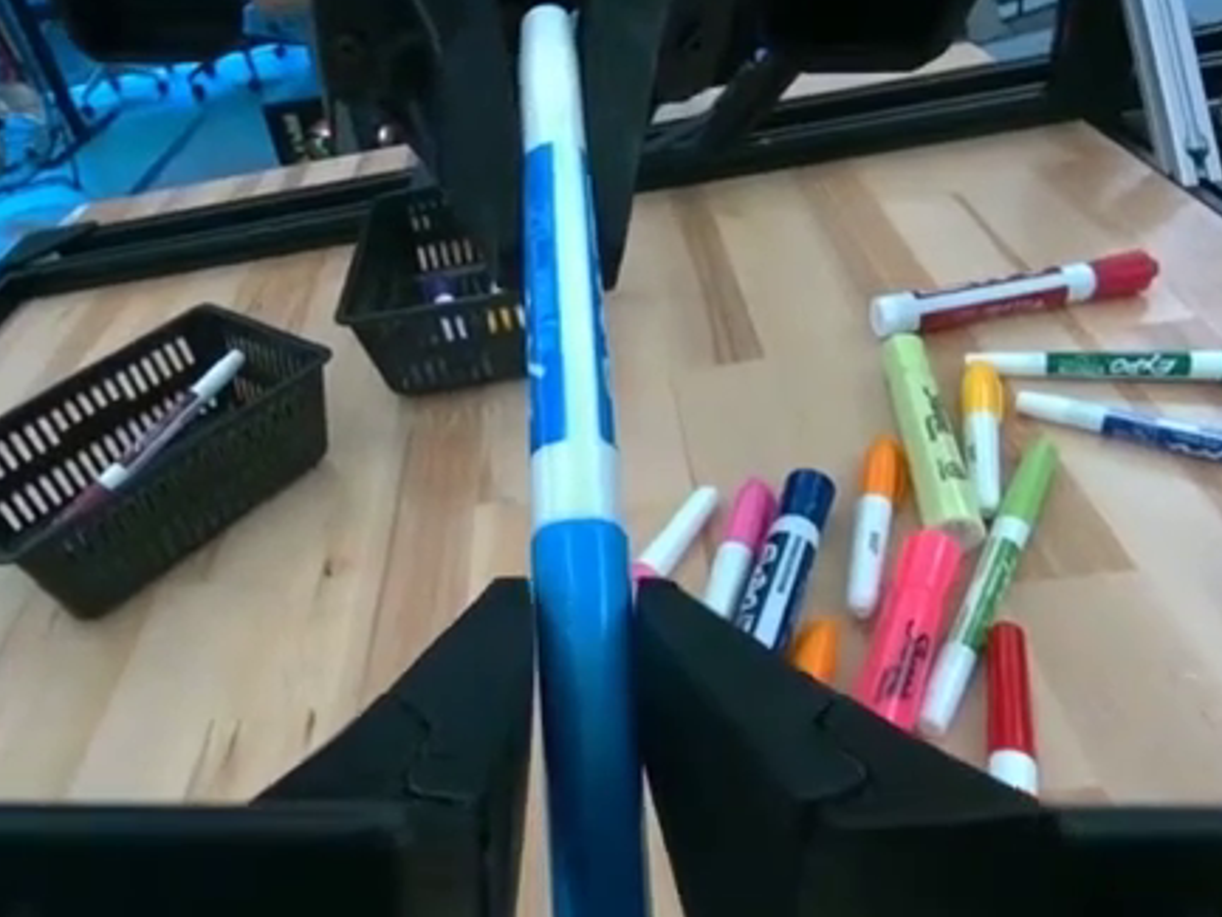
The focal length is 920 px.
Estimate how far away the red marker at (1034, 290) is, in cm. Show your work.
Physical span ~ 12.2 cm
Opposite edges: (873, 319), (1157, 269)
Apparent span = sqrt((1157 - 873)**2 + (319 - 269)**2) = 288 px
Distance from the camera = focal length * physical span / apparent span = 920 * 12.2 / 288 = 39.0 cm
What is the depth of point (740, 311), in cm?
45.6
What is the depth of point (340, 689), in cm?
31.3
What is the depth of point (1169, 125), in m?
0.48
